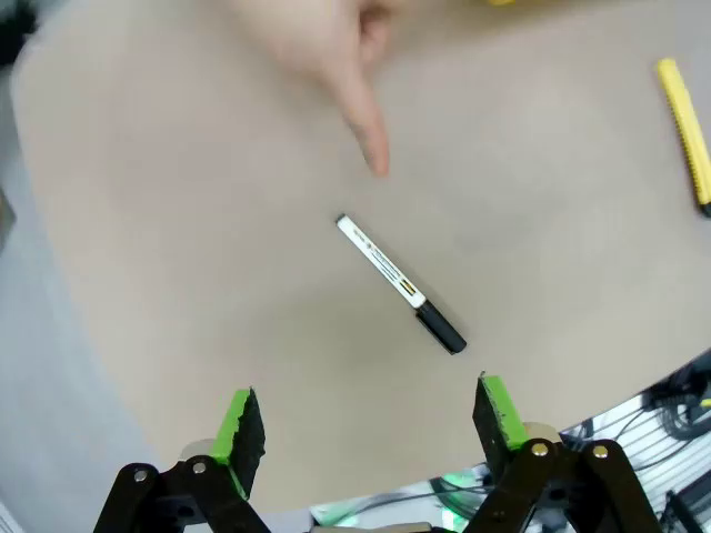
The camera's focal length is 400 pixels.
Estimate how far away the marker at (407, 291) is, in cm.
30.6
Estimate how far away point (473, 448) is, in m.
0.332
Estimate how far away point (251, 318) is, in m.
0.318
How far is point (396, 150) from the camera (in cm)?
27.9
